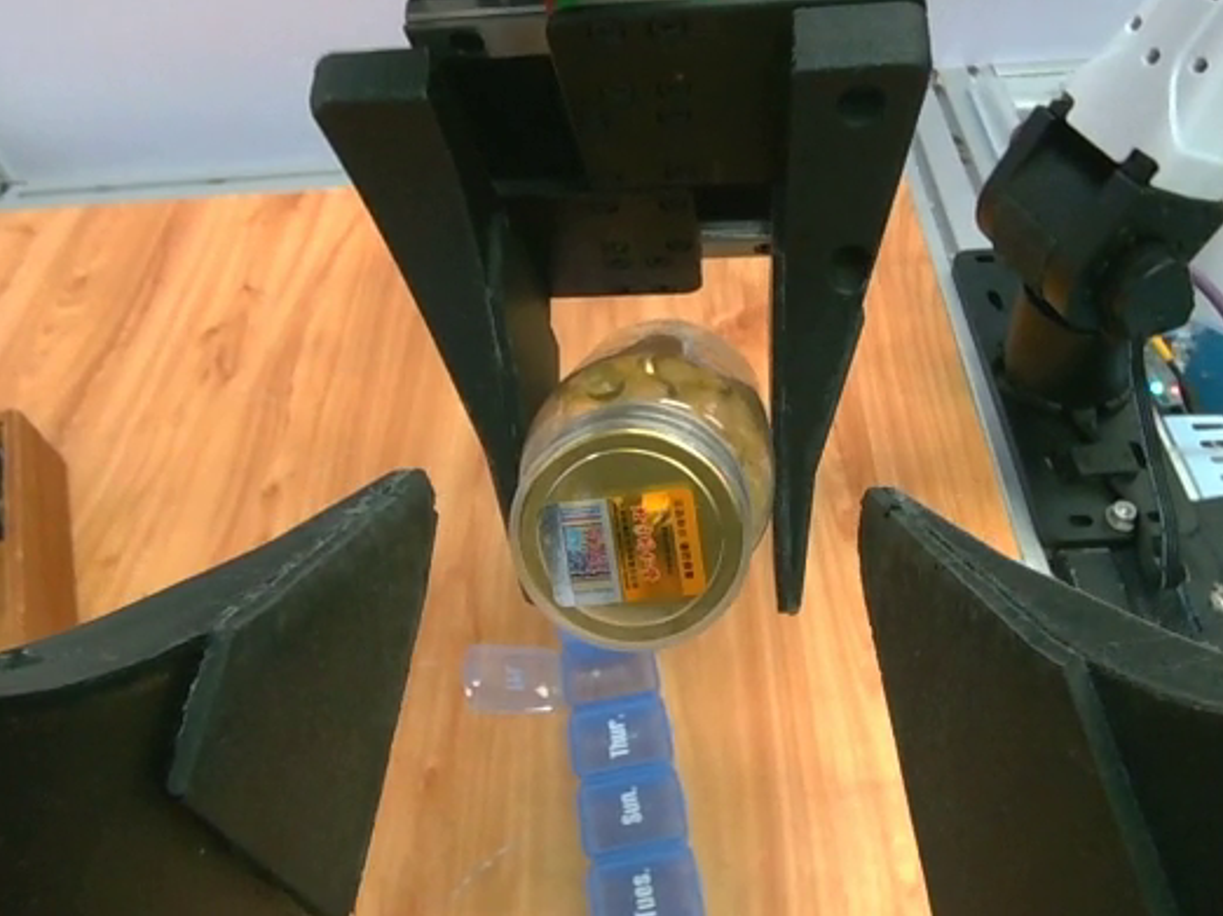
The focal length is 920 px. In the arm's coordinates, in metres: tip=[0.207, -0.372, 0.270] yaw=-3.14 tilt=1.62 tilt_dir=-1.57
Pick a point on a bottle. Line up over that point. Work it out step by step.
Bottle: at (647, 465)
Going straight down, the gripper lands at: (628, 494)
Error right in the image ≈ 0.004 m
Error up in the image ≈ 0.001 m
Image right, in the arm's axes = (cos(yaw), sin(yaw)) = (cos(-3.14), sin(-3.14)) = (-1.000, -0.002)
Image up, in the arm's axes = (-sin(yaw), cos(yaw)) = (0.002, -1.000)
Move = error right × image right + error up × image up = 0.004 × (-1.000, -0.002) + 0.001 × (0.002, -1.000) = (-0.004, -0.001) m
Target = tip + move = (0.207, -0.372) + (-0.004, -0.001) = (0.203, -0.373) m
Length of the move = √((-0.004)² + (-0.001)²) = 0.004 m
Already lined up (within 0.02 m)? 0.004 < 0.02, so yes
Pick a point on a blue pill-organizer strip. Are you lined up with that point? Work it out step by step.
Blue pill-organizer strip: at (631, 804)
Going straight down, the gripper lands at: (628, 494)
Error right in the image ≈ -0.029 m
Error up in the image ≈ 0.026 m, ignoring height (the point only appears below the landing spot because of the viewpoint)
Image right, in the arm's axes = (cos(yaw), sin(yaw)) = (cos(-3.14), sin(-3.14)) = (-1.000, -0.002)
Image up, in the arm's axes = (-sin(yaw), cos(yaw)) = (0.002, -1.000)
Move = error right × image right + error up × image up = -0.029 × (-1.000, -0.002) + 0.026 × (0.002, -1.000) = (0.029, -0.026) m
Target = tip + move = (0.207, -0.372) + (0.029, -0.026) = (0.236, -0.398) m
Length of the move = √(0.029² + (-0.026)²) = 0.039 m
Lined up (within 0.02 m)? 0.039 ≥ 0.02, so no
